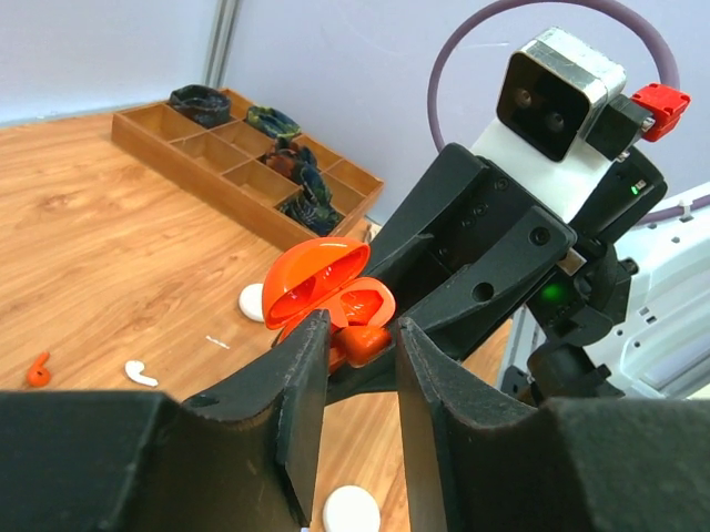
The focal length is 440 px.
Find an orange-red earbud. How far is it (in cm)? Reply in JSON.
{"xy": [363, 343], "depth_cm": 15.0}
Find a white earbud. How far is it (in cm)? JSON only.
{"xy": [137, 375], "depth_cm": 38.5}
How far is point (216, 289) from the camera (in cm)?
50.1
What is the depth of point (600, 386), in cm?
41.5
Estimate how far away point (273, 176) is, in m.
0.64
